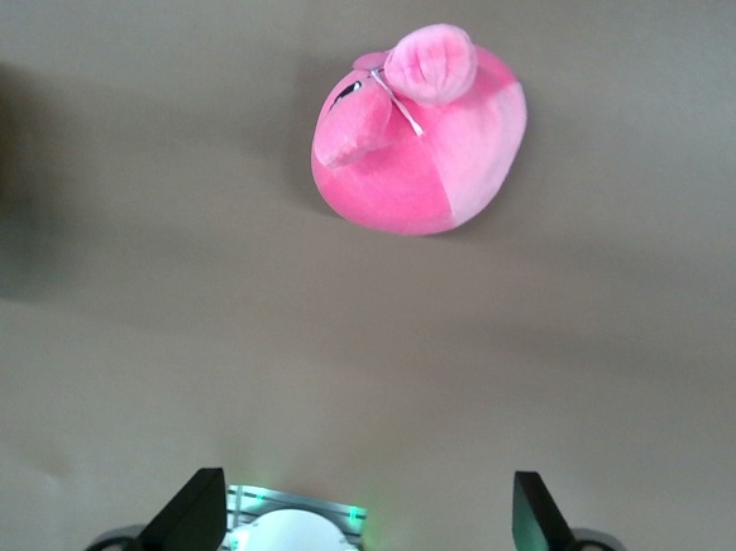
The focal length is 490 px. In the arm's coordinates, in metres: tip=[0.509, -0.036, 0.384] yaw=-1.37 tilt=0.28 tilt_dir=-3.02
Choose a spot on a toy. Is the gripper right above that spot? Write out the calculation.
Toy: at (417, 139)
Spot straight below the gripper: (400, 221)
Gap right in the image ≈ 0.017 m
Gap up in the image ≈ 0.093 m
Image right, in the arm's axes = (cos(yaw), sin(yaw)) = (cos(-1.37), sin(-1.37)) = (0.199, -0.980)
Image up, in the arm's axes = (-sin(yaw), cos(yaw)) = (0.980, 0.199)
Move = gap right × image right + gap up × image up = 0.017 × (0.199, -0.980) + 0.093 × (0.980, 0.199) = (0.095, 0.002) m
Goal = tip + move = (0.509, -0.036) + (0.095, 0.002) = (0.604, -0.034) m
Length of the move = √(0.095² + 0.002²) = 0.095 m
Lined up (within 0.02 m)? 0.095 ≥ 0.02, so no
